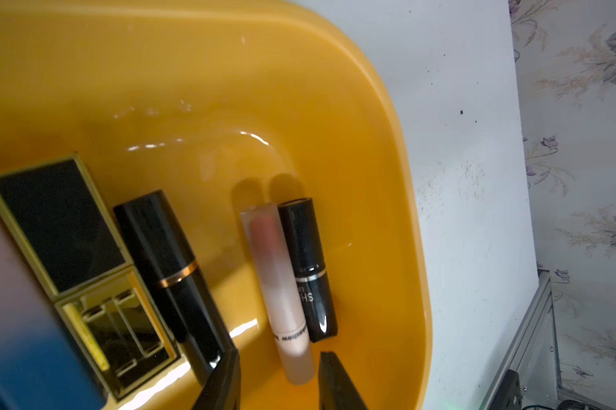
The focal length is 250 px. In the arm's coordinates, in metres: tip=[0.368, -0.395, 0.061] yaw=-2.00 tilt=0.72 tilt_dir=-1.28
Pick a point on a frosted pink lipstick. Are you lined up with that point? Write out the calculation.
Frosted pink lipstick: at (278, 280)
Spot straight below the gripper: (241, 323)
Gap right in the image ≈ 0.014 m
Gap up in the image ≈ 0.022 m
Image right, in the arm's axes = (cos(yaw), sin(yaw)) = (cos(-2.00), sin(-2.00)) = (-0.416, -0.909)
Image up, in the arm's axes = (-sin(yaw), cos(yaw)) = (0.909, -0.416)
Move = gap right × image right + gap up × image up = 0.014 × (-0.416, -0.909) + 0.022 × (0.909, -0.416) = (0.014, -0.022) m
New position = tip + move = (0.368, -0.395) + (0.014, -0.022) = (0.382, -0.417) m
Distance to move = √(0.014² + (-0.022)²) = 0.026 m
Lined up (within 0.02 m)? 0.026 ≥ 0.02, so no
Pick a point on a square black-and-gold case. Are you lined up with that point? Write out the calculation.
Square black-and-gold case: at (61, 222)
Spot straight below the gripper: (241, 323)
Gap right in the image ≈ -0.067 m
Gap up in the image ≈ 0.051 m
Image right, in the arm's axes = (cos(yaw), sin(yaw)) = (cos(-2.00), sin(-2.00)) = (-0.416, -0.909)
Image up, in the arm's axes = (-sin(yaw), cos(yaw)) = (0.909, -0.416)
Move = gap right × image right + gap up × image up = -0.067 × (-0.416, -0.909) + 0.051 × (0.909, -0.416) = (0.074, 0.040) m
New position = tip + move = (0.368, -0.395) + (0.074, 0.040) = (0.442, -0.355) m
Distance to move = √(0.074² + 0.040²) = 0.084 m
Lined up (within 0.02 m)? 0.084 ≥ 0.02, so no
